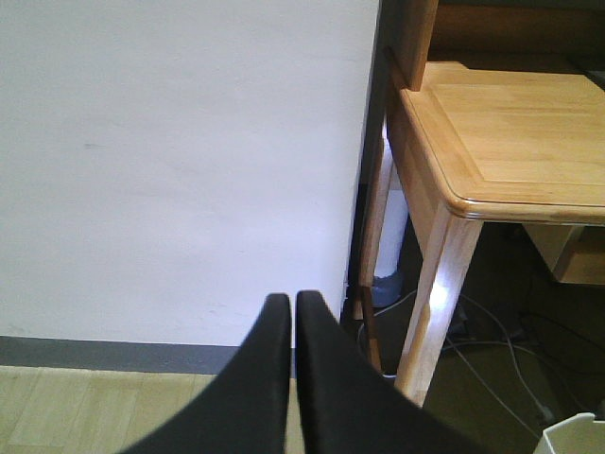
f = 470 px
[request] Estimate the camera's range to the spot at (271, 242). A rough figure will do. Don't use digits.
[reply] Ninety-one centimetres
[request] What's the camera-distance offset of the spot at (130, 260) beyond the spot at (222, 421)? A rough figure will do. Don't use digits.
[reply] Eighty-eight centimetres
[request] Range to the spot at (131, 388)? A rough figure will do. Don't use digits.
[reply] One hundred twelve centimetres
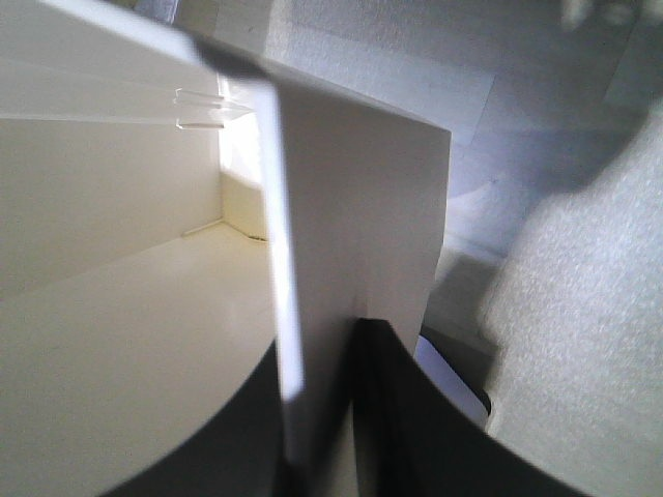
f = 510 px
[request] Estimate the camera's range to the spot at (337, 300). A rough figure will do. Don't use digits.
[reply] Eleven centimetres
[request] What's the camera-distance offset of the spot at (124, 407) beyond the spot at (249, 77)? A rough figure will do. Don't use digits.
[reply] Twenty centimetres
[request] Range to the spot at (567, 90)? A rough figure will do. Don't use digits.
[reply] Sixty-seven centimetres
